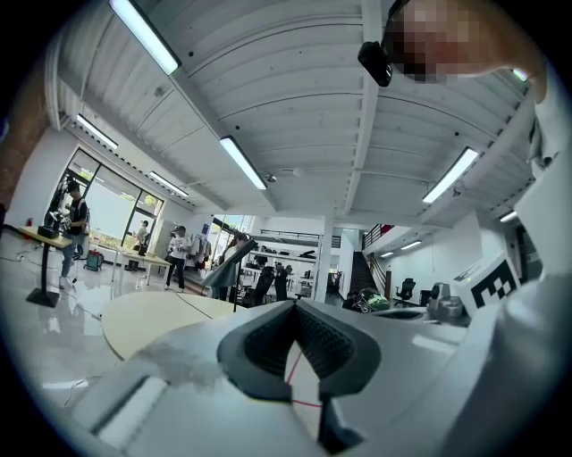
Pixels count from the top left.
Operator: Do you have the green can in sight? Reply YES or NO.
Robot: NO.
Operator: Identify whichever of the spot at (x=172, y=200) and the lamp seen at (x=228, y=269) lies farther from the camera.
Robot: The spot at (x=172, y=200).
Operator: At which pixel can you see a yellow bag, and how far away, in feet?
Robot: Not in frame.
